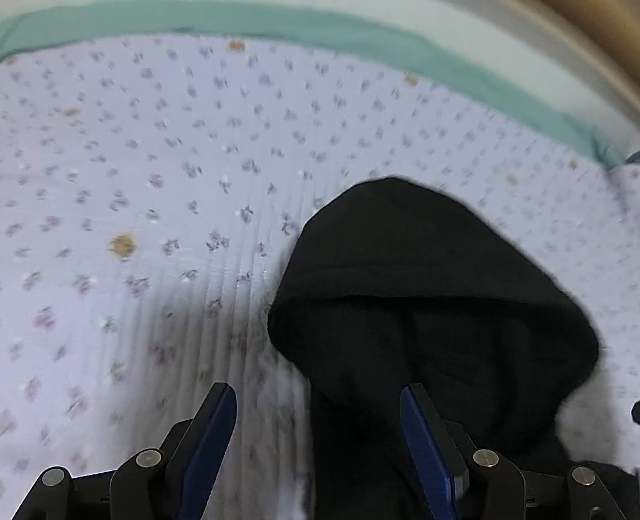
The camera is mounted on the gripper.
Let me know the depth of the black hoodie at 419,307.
21.9 centimetres.
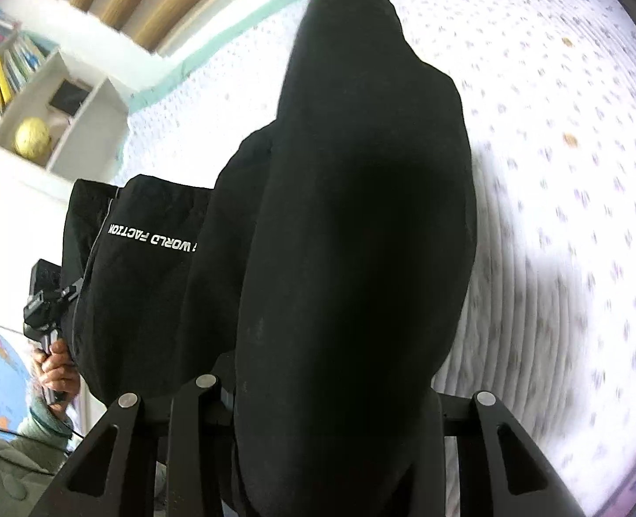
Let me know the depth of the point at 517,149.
20.5 centimetres.
